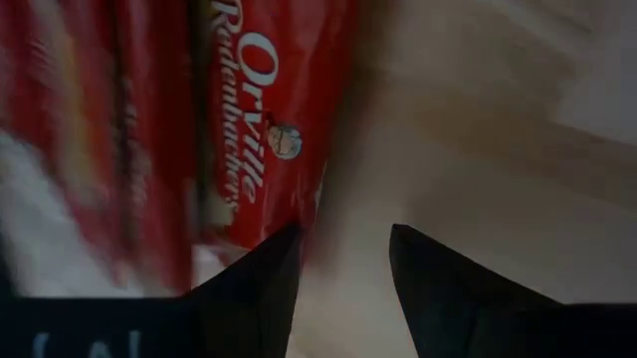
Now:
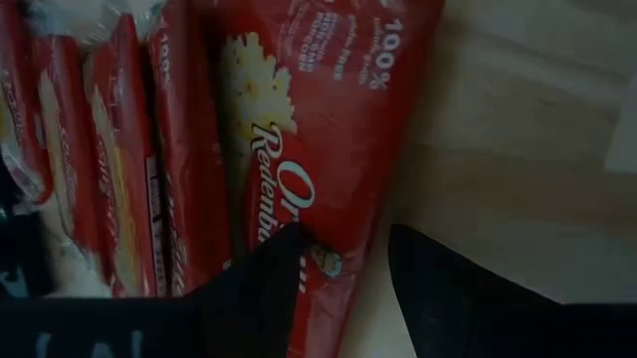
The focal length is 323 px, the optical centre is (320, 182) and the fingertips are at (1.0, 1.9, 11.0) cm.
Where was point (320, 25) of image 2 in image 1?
out of view
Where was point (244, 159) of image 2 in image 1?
[203, 48]
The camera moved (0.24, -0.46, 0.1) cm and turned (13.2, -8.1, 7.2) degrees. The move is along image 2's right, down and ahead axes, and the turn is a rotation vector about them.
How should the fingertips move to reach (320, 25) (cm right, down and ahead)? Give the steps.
Same point in image 1: out of view, so can't triangulate
Estimated depth ≈ 9.0 cm
Right of the camera = (x - centre x) * depth / focal length = (320 - 320) * 9.0 / 323 = 0.0 cm
Down from the camera = (y - centre y) * depth / focal length = (25 - 182) * 9.0 / 323 = -4.4 cm
Offset = (right, down, depth) - fingertips = (0.0, -4.4, 9.0) - (1.0, 1.9, 11.0) = (-1.0, -6.3, -2.0) cm
If I closed now, would that point be between the fingertips? no
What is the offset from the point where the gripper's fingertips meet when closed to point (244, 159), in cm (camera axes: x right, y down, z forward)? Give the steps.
Same point in image 1: (203, 48)
Lens distortion: small, but the parallax is too slight for a reliable depth
Estimated depth ≈ 12.2 cm
Right of the camera = (x - centre x) * depth / focal length = (244 - 320) * 12.2 / 323 = -2.9 cm
Down from the camera = (y - centre y) * depth / focal length = (159 - 182) * 12.2 / 323 = -0.9 cm
Offset = (right, down, depth) - fingertips = (-2.9, -0.9, 12.2) - (1.0, 1.9, 11.0) = (-3.9, -2.8, 1.2) cm
If I closed now, would that point be between the fingertips? no
